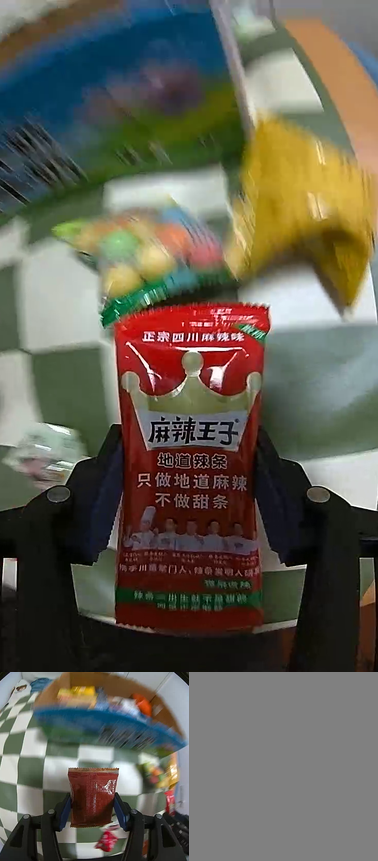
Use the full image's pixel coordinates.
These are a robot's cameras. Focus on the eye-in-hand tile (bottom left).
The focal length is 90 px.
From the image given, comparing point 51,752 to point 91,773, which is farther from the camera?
point 51,752

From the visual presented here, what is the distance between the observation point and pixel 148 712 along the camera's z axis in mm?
235

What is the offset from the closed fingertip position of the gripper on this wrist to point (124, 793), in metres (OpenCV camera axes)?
(0.074, 0.022, 0.076)

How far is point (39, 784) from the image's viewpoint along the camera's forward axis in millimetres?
177

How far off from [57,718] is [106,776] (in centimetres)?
11.7

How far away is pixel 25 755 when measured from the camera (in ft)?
0.597

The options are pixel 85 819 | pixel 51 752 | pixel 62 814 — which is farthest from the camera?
pixel 51 752

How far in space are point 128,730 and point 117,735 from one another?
2.8 centimetres

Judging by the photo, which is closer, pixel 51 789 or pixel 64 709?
pixel 64 709

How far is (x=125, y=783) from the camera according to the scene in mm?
211

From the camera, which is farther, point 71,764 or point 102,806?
point 71,764

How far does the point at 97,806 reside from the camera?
0.102 meters

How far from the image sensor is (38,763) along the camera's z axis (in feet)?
0.611

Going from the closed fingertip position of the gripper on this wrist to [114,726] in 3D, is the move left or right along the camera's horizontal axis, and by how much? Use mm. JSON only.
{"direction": "right", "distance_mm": 36}

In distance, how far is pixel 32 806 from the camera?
163 millimetres

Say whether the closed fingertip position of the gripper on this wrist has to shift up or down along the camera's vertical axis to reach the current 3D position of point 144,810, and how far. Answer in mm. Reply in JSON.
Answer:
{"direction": "down", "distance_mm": 79}

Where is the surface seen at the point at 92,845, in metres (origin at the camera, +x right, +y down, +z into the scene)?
(-0.006, 0.208, 0.170)

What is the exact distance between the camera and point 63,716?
0.118 m

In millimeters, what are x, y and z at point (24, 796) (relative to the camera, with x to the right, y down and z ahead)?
(-174, 72, 163)

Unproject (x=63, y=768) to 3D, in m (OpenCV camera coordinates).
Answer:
(-0.070, 0.004, 0.195)

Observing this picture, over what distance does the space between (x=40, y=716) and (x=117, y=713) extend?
120mm

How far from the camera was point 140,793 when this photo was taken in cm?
21.3

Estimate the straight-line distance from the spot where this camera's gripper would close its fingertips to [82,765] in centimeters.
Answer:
9.3

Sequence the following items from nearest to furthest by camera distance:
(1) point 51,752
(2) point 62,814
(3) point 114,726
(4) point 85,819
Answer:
(2) point 62,814, (4) point 85,819, (3) point 114,726, (1) point 51,752

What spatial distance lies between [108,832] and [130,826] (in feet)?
0.534

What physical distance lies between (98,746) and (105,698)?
16.0cm

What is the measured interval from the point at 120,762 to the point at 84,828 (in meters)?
0.188
